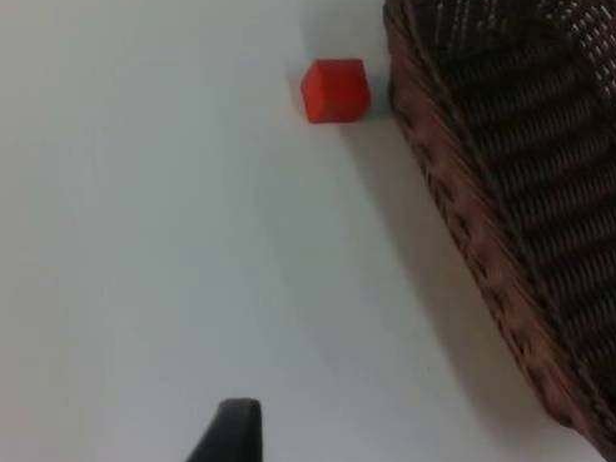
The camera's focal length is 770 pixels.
1. Using depth, how far is the spot at pixel x=581, y=159 from the spot at pixel x=41, y=236?
~13.1 inches
2. How far from the spot at pixel x=44, y=247 is the spot at pixel x=69, y=363?
~2.4 inches
3. Looking at this photo, what's the depth of the spot at pixel x=69, y=363?
~14.3 inches
